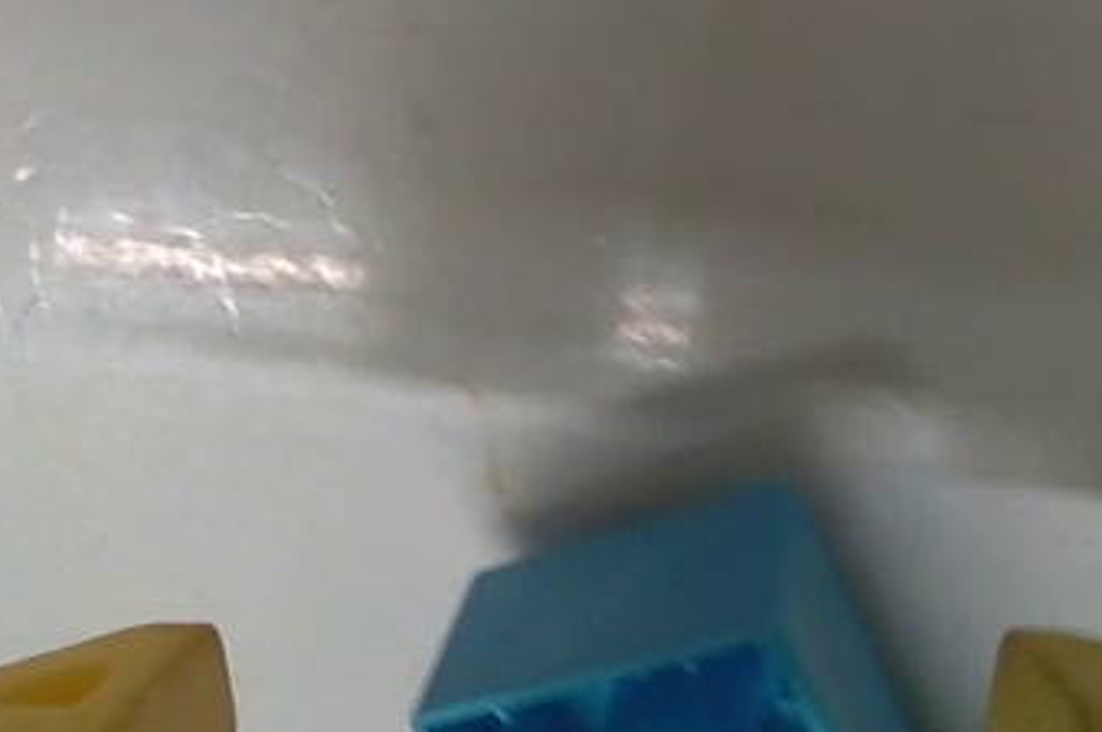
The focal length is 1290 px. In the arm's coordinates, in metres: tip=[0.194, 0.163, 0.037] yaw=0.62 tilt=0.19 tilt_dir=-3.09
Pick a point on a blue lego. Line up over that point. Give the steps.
Blue lego: at (658, 720)
Where the gripper would land: (631, 631)
Offset right in the image ~ 0.003 m
Offset up in the image ~ -0.007 m
Image right, in the arm's axes = (cos(yaw), sin(yaw)) = (cos(0.62), sin(0.62)) = (0.814, 0.581)
Image up, in the arm's axes = (-sin(yaw), cos(yaw)) = (-0.581, 0.814)
Move = offset right * image right + offset up * image up = 0.003 * (0.814, 0.581) + (-0.007) * (-0.581, 0.814) = (0.007, -0.004) m
Goal = tip + move = (0.194, 0.163) + (0.007, -0.004) = (0.201, 0.159) m
Length of the move = sqrt(0.007**2 + (-0.004)**2) = 0.008 m
Lined up before the move (within 0.02 m)? 0.008 < 0.02, so yes
